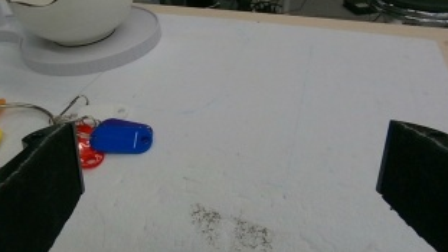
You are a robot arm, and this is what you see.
### How long is the blue tag at pixel x=120, y=137 physically (cm)? A rough figure will do.
5 centimeters.

### Say the depth of the blue tag at pixel x=120, y=137. Give it in cm. A rough figure will do.
23 centimeters.

